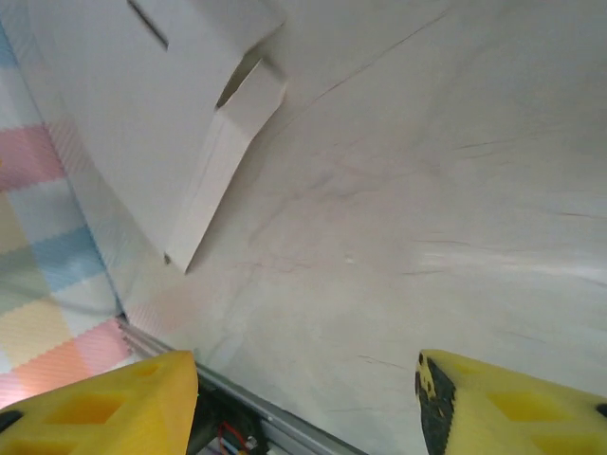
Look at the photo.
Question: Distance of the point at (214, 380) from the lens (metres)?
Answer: approximately 0.436 m

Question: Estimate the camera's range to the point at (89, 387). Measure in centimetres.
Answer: approximately 7.2 cm

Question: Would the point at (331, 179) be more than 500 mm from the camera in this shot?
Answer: no

